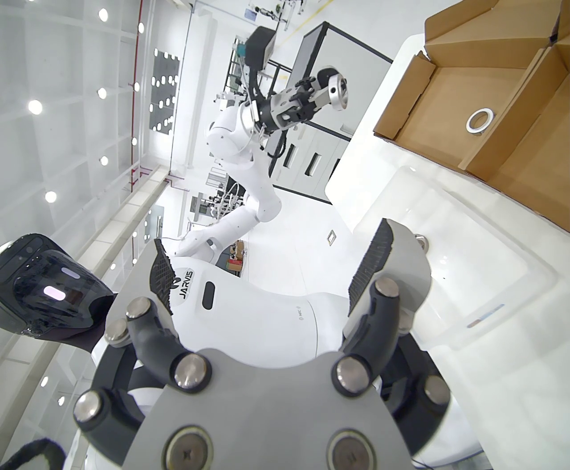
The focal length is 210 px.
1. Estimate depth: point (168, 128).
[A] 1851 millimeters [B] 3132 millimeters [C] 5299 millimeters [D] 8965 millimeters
C
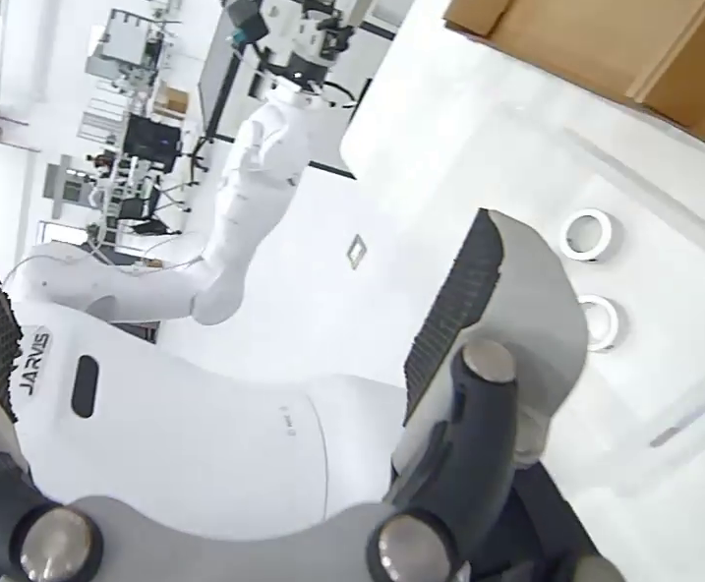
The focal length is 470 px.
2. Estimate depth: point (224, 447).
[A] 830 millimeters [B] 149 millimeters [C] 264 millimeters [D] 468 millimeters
D
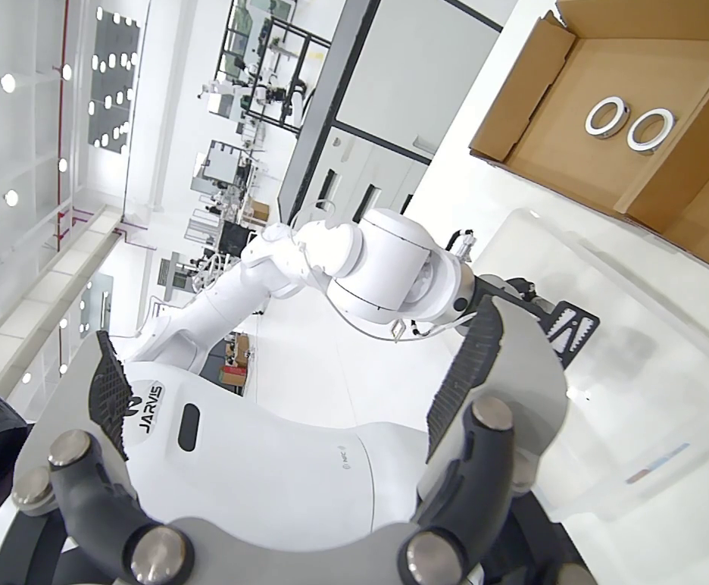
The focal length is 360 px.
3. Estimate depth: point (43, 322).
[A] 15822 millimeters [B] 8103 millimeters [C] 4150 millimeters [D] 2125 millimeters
C
